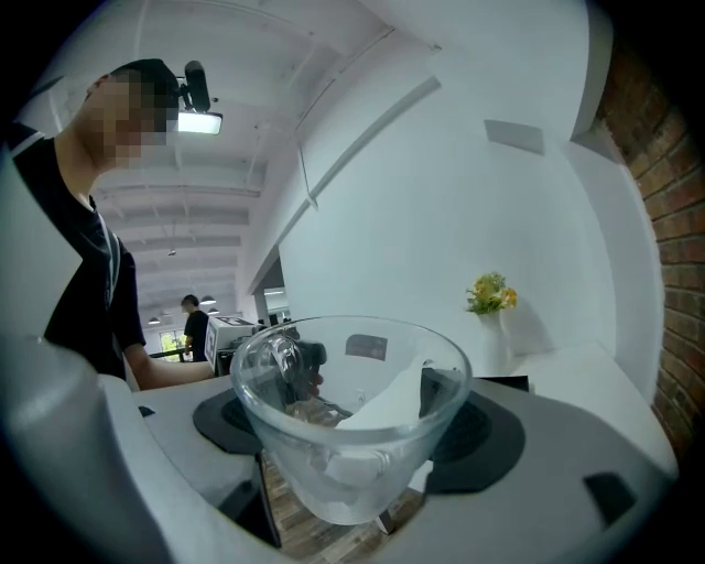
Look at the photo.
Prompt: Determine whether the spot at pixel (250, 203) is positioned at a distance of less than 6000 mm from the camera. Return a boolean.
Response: True

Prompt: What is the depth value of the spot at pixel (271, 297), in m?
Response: 4.798 m

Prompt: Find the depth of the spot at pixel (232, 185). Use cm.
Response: 205.3 cm

